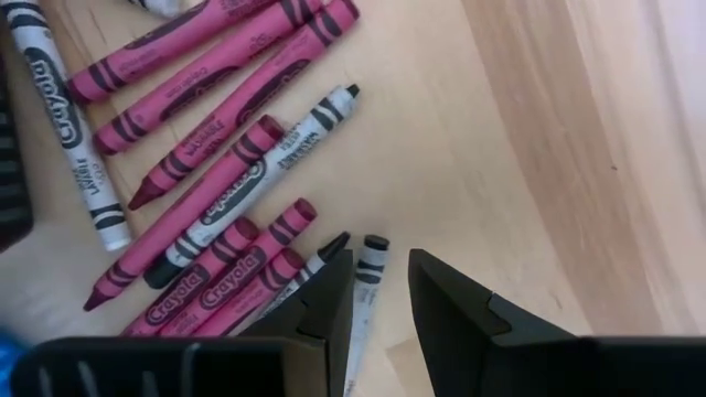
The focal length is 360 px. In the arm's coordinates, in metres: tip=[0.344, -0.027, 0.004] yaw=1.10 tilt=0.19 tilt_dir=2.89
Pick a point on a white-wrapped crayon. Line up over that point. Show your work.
White-wrapped crayon: at (361, 303)
Going straight down, the gripper lands at: (385, 256)
Gap right in the image ≈ -0.007 m
Gap up in the image ≈ -0.016 m
Image right, in the arm's axes = (cos(yaw), sin(yaw)) = (cos(1.10), sin(1.10)) = (0.454, 0.891)
Image up, in the arm's axes = (-sin(yaw), cos(yaw)) = (-0.891, 0.454)
Move = gap right × image right + gap up × image up = -0.007 × (0.454, 0.891) + (-0.016) × (-0.891, 0.454) = (0.011, -0.014) m
Target = tip + move = (0.344, -0.027) + (0.011, -0.014) = (0.355, -0.041) m
Distance to move = √(0.011² + (-0.014)²) = 0.018 m
Lined up already (within 0.02 m)? 0.018 < 0.02, so yes
